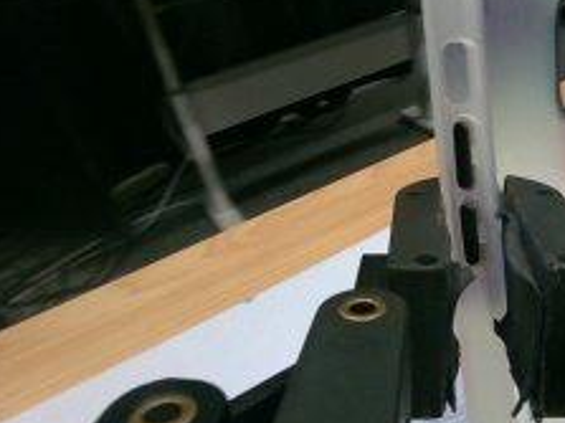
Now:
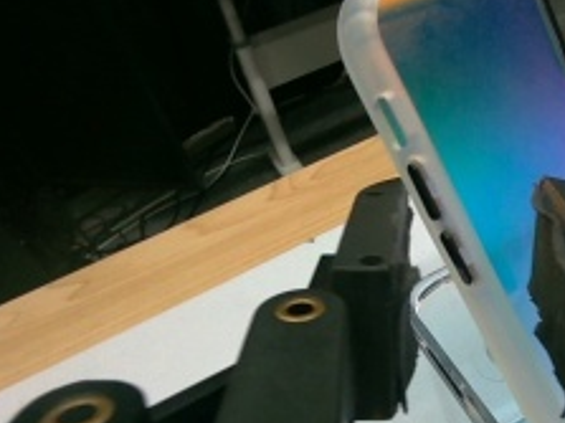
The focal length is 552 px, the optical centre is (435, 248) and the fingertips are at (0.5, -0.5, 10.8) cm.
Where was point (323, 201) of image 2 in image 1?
[261, 258]
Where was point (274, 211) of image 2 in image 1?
[210, 269]
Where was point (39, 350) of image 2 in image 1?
out of view
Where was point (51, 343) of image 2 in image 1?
out of view
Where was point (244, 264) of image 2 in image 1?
[178, 325]
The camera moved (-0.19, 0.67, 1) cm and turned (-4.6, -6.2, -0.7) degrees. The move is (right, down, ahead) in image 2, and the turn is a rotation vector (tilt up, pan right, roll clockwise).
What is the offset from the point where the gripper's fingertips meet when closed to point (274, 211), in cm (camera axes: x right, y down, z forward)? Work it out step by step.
In image 1: (210, 269)
Lens distortion: small, but the parallax is too slight for a reliable depth
Depth ≈ 32.2 cm
Right of the camera = (x - centre x) · depth / focal length = (274 - 435) · 32.2 / 552 = -9.4 cm
Down from the camera = (y - centre y) · depth / focal length = (211 - 248) · 32.2 / 552 = -2.2 cm
From the fingertips = (right, down, depth) - fingertips = (-9.4, -2.2, 32.2) - (0.5, -0.5, 10.8) = (-9.9, -1.7, 21.4) cm
Between the fingers? no
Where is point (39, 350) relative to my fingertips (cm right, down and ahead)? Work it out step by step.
In image 1: out of view, so can't triangulate
Depth ≈ 26.3 cm
Right of the camera ≈ -19.1 cm
Down from the camera ≈ 4.9 cm
From the fingertips = (right, down, depth) - fingertips = (-19.1, 4.9, 26.3) - (0.5, -0.5, 10.8) = (-19.6, 5.4, 15.5) cm
Between the fingers? no
